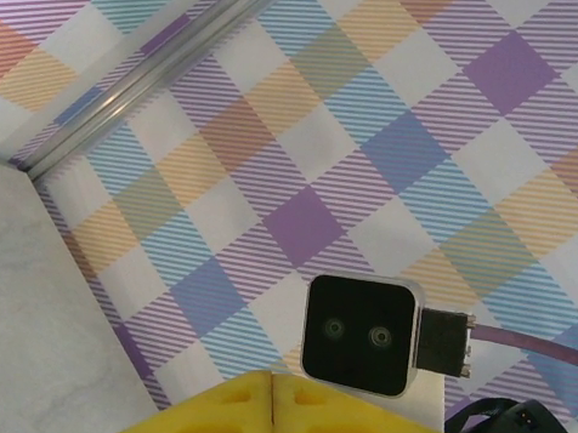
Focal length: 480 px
1. Point (375,339) — depth?
A) 8 centimeters
B) 4 centimeters
C) 37 centimeters
D) 17 centimeters
D
2. How far is point (447,272) from me, looking through this camera?
A) 122 centimeters
B) 65 centimeters
B
3. Say the depth of point (551,229).
A) 137 centimeters
B) 297 centimeters
C) 645 centimeters
D) 63 centimeters
D
4. Please give distance of point (298,183) from point (238,231).
A) 11 centimeters
B) 23 centimeters
A
5. I want to know how far point (238,231) is from the camera.
A) 71 centimeters
B) 147 centimeters
A
